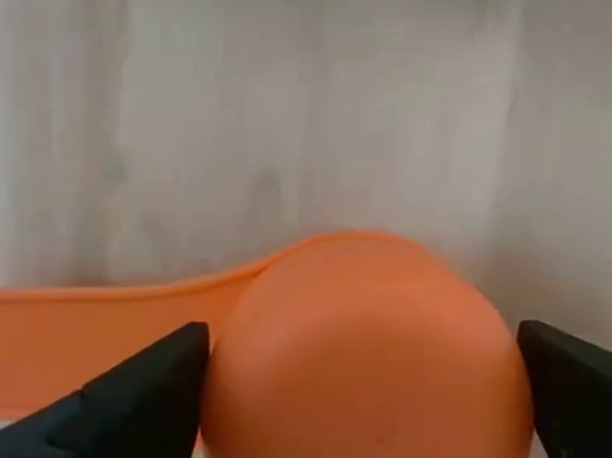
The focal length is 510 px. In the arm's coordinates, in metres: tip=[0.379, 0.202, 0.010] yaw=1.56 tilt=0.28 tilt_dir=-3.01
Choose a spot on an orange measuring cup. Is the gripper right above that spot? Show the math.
Orange measuring cup: at (361, 407)
Where the gripper would land: (369, 350)
Gap right in the image ≈ -0.002 m
Gap up in the image ≈ -0.004 m
Image right, in the arm's axes = (cos(yaw), sin(yaw)) = (cos(1.56), sin(1.56)) = (0.011, 1.000)
Image up, in the arm's axes = (-sin(yaw), cos(yaw)) = (-1.000, 0.011)
Move = gap right × image right + gap up × image up = -0.002 × (0.011, 1.000) + (-0.004) × (-1.000, 0.011) = (0.004, -0.002) m
New position = tip + move = (0.379, 0.202) + (0.004, -0.002) = (0.383, 0.200) m
Length of the move = √(0.004² + (-0.002)²) = 0.004 m
Lined up (within 0.02 m)? 0.004 < 0.02, so yes
